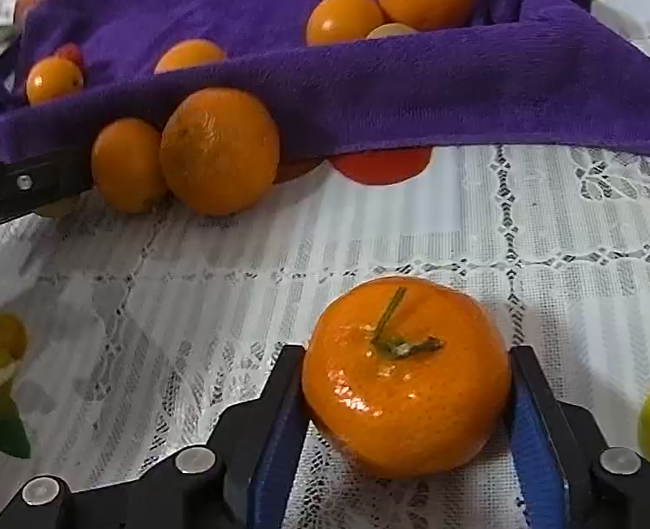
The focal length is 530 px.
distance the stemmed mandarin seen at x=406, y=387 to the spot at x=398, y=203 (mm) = 83
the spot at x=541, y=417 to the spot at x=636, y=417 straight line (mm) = 40
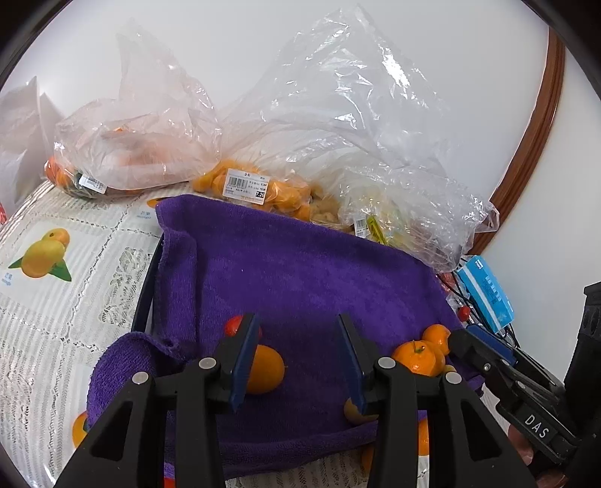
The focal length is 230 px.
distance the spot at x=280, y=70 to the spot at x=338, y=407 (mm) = 282
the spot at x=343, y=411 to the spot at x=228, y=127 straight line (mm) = 238
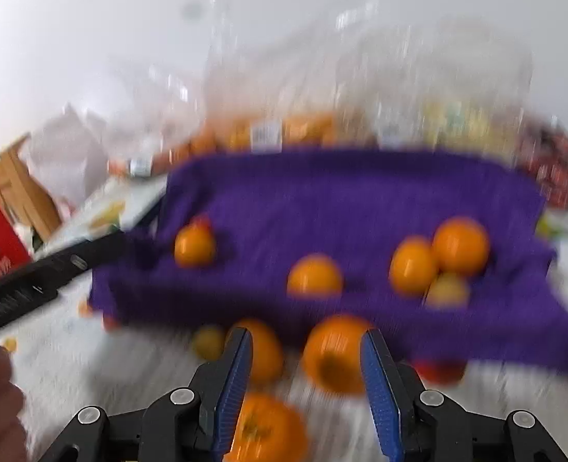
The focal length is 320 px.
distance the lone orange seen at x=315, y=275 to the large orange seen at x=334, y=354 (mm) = 57
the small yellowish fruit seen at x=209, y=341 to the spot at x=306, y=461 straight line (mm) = 89
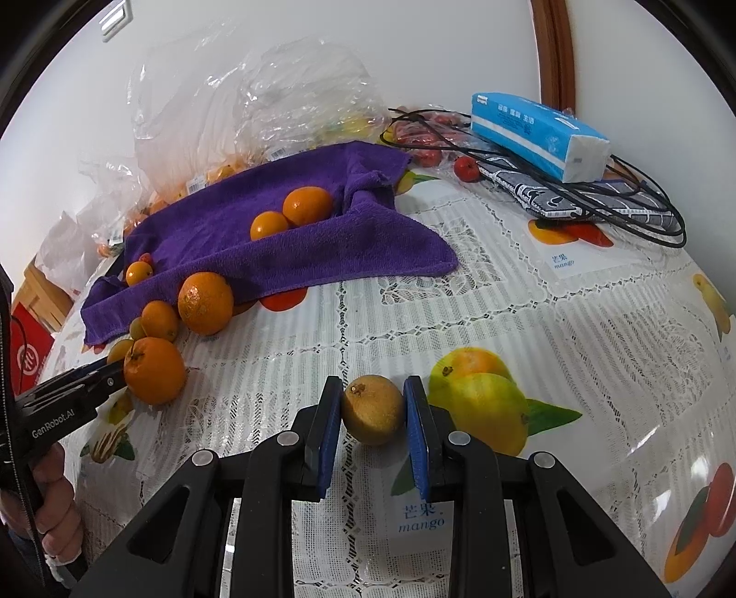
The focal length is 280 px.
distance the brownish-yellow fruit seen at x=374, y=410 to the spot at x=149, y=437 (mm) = 150
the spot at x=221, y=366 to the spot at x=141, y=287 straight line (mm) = 113
